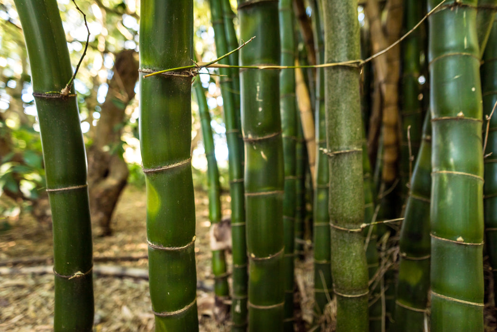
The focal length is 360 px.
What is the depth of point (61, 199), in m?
0.709
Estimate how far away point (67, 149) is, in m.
0.702
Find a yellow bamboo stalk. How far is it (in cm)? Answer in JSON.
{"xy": [306, 119], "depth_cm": 125.9}
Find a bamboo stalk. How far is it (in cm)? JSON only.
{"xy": [213, 207], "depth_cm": 118.9}
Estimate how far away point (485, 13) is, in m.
0.777
